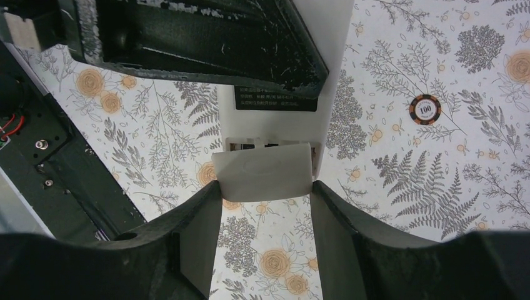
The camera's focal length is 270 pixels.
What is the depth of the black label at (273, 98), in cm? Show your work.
Physical size ≈ 3.6 cm
Endpoints: (235, 97), (317, 100)
Size in the image = sqrt((317 - 235)^2 + (100 - 97)^2) = 82 px
Distance from the camera = focal length * physical size / size in the image = 270 * 3.6 / 82 = 11.9 cm
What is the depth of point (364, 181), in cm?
35.7
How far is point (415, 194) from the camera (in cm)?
35.5
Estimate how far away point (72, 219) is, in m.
0.376
